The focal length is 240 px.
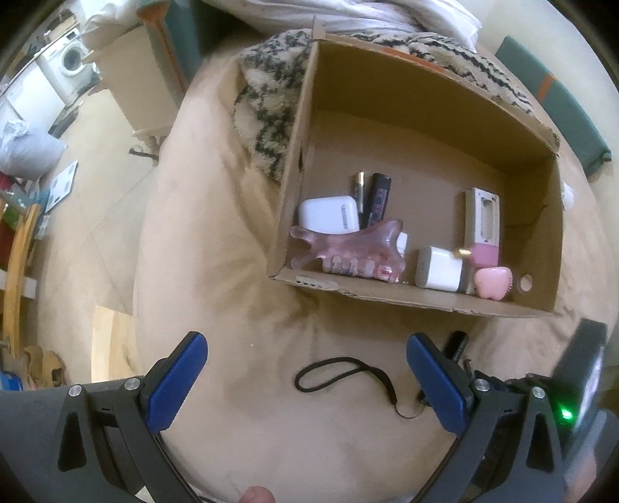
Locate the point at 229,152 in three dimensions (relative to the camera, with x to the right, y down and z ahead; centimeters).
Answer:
(-9.3, -13.3, 25.5)

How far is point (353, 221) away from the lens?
211 millimetres

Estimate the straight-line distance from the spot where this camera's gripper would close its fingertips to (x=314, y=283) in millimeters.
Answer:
25

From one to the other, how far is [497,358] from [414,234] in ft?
0.640

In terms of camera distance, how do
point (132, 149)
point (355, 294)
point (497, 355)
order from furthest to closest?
point (132, 149), point (497, 355), point (355, 294)

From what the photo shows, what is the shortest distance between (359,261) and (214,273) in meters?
0.135

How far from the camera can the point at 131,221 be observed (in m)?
0.716

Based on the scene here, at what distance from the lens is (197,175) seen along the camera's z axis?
0.808 feet

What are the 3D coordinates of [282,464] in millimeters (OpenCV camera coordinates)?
(-23, 193, 168)

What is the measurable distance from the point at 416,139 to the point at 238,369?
30.6cm

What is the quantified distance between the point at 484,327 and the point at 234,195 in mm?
326

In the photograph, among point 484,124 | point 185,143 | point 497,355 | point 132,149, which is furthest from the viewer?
point 132,149

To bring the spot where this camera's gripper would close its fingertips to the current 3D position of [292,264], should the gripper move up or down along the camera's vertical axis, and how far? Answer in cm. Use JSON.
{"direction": "up", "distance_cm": 3.3}

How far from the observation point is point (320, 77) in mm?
166

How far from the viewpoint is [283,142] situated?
0.226 meters

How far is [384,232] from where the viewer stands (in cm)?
19.8

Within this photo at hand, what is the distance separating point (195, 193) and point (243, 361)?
184 millimetres

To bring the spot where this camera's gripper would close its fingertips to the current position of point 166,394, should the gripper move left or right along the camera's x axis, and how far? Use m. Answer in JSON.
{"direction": "left", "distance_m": 0.050}

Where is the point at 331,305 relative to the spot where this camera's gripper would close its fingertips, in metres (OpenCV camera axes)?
(0.023, 0.004, 0.085)

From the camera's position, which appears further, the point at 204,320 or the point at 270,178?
the point at 270,178

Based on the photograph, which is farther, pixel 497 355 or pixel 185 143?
pixel 185 143

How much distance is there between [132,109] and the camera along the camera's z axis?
20.94 inches

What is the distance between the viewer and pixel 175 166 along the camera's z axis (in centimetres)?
25.4

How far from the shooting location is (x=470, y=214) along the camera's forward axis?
0.731 ft

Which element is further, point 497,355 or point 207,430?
point 497,355

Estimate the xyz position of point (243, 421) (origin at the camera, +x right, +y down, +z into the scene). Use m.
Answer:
(-0.058, 0.145, 0.179)

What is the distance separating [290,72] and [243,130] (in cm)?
9.3
